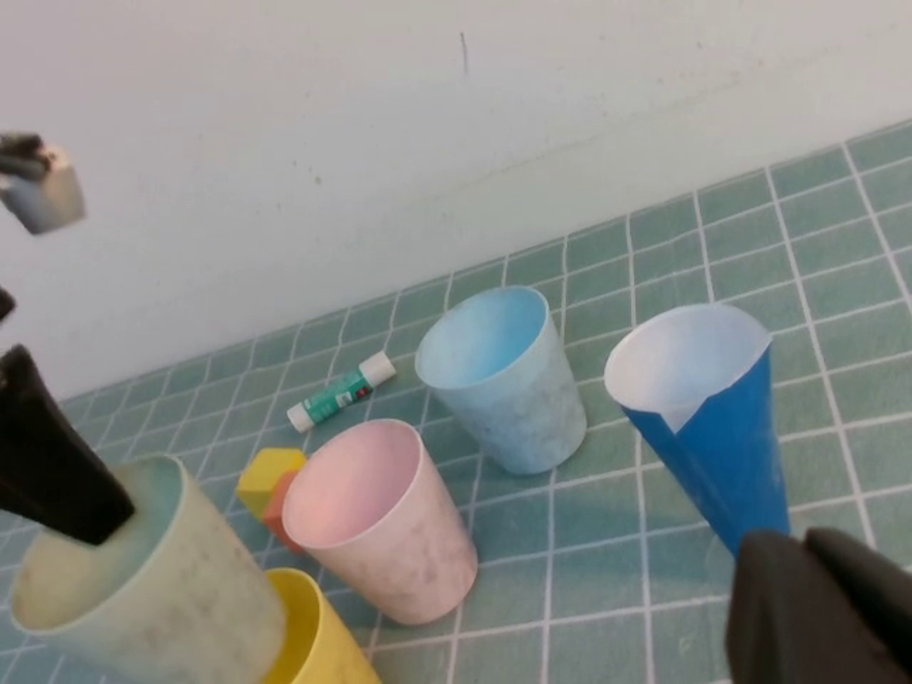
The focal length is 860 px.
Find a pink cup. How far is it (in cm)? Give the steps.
Pixel: (368, 505)
Edges: (332, 441), (423, 623)
Size in the image = √((423 - 332)² + (623 - 441)²) = 203 px
Actual size ≈ 10.7 cm
Distance from the camera = focal length · actual size / size in the image = 860 · 10.7 / 203 = 45.3 cm
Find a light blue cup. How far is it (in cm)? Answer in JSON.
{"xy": [520, 395], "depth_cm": 44.5}
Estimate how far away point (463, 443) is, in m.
0.545
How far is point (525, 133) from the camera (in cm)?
61.7
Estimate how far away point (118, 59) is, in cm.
61.5
